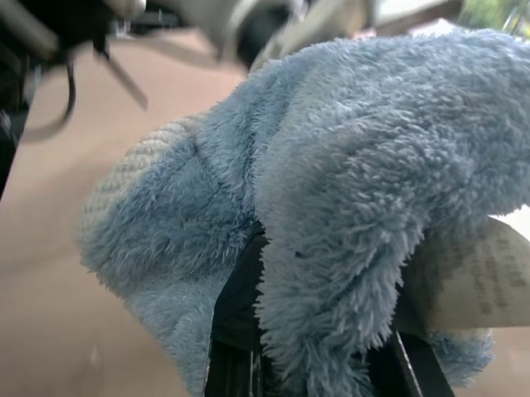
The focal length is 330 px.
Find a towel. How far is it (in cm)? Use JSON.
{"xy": [331, 182], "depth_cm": 5.5}
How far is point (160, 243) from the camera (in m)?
0.084
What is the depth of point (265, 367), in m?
0.056
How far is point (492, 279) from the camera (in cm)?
6.2
